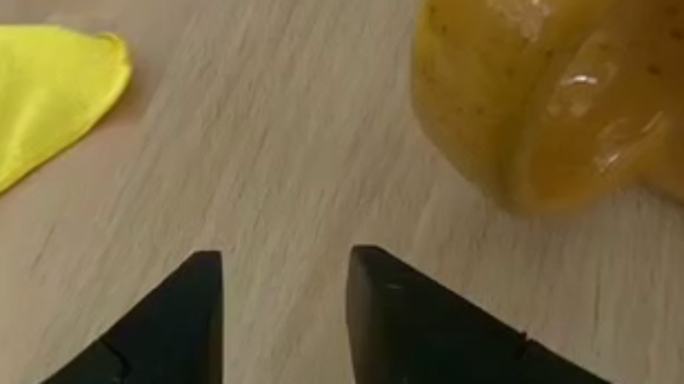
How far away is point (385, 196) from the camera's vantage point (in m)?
0.33

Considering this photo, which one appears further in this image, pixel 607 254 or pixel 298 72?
pixel 298 72

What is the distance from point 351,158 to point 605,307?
120 mm

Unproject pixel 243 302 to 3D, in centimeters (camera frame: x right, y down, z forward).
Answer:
(-4.3, 4.8, 30.9)

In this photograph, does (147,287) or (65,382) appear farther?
(147,287)

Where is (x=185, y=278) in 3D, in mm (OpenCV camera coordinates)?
(-20, 11, 91)

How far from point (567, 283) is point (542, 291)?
10 mm

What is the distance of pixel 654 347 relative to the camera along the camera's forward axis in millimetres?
294

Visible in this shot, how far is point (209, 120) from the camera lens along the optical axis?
0.36 metres

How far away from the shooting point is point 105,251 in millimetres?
324

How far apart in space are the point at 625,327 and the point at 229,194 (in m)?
0.17

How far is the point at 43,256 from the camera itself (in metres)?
0.33

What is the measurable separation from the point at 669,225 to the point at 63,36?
30.4cm

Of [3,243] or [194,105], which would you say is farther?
[194,105]

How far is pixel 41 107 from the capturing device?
36.0cm

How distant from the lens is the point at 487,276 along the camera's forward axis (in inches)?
12.26

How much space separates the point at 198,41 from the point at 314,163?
0.11 meters

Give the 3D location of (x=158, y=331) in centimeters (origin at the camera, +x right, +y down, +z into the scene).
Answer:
(-1.9, 1.5, 7.4)

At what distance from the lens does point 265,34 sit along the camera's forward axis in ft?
1.28

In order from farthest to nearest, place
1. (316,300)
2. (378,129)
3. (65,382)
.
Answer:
(378,129)
(316,300)
(65,382)

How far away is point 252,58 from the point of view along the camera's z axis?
38.1cm

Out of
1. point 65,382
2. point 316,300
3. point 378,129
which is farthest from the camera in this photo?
point 378,129

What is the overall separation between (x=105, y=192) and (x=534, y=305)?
0.20 meters
